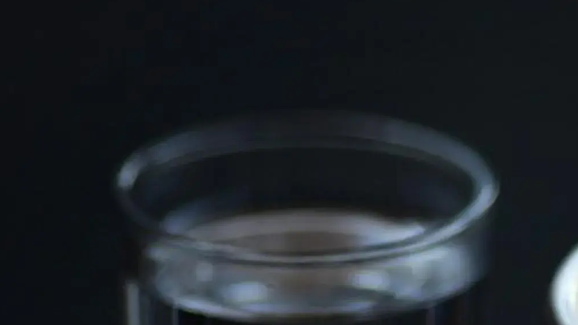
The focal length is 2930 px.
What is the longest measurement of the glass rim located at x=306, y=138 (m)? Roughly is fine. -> 0.06m.
